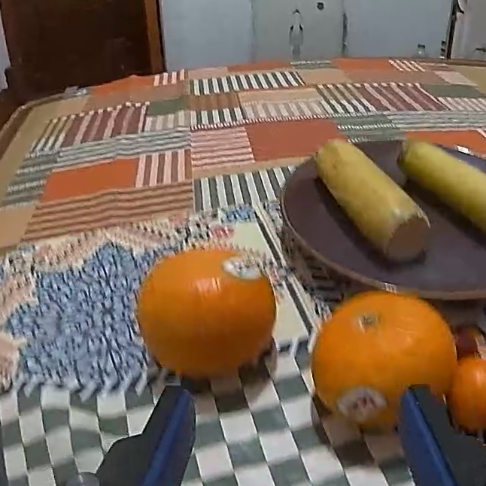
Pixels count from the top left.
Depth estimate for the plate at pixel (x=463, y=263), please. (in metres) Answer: 0.281m
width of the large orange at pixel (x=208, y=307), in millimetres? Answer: 64mm
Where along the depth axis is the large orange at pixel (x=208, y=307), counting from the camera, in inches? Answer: 7.7in
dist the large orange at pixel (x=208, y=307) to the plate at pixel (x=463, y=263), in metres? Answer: 0.168m
